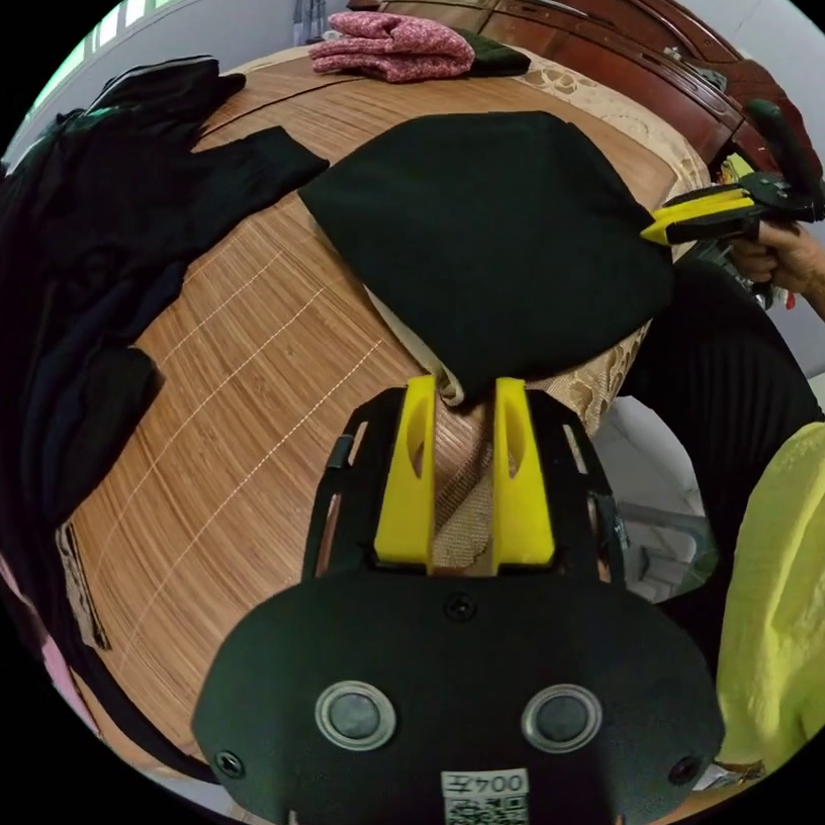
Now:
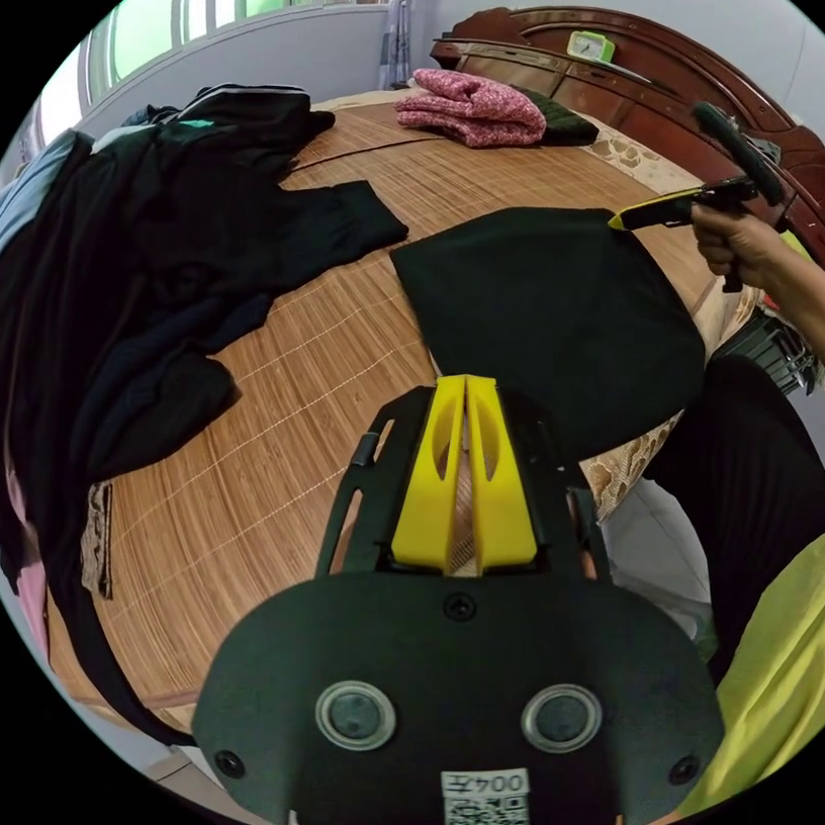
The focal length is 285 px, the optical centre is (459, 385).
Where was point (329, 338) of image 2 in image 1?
[250, 291]
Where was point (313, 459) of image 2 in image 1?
[251, 432]
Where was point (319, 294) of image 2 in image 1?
[236, 247]
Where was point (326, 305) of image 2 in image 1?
[243, 258]
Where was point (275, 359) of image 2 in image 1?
[195, 329]
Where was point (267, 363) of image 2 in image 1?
[187, 336]
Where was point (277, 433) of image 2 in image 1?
[207, 412]
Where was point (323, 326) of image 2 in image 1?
[242, 280]
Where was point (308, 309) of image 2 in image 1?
[225, 267]
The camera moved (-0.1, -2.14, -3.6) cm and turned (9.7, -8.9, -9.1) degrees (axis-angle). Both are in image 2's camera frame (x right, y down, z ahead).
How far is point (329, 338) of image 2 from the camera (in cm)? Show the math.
In image 1: (250, 291)
Lens distortion: too large to triangulate
Estimated depth ≈ 28.1 cm
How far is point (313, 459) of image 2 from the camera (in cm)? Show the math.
In image 1: (251, 432)
Lens distortion: too large to triangulate
Estimated depth ≈ 22.1 cm
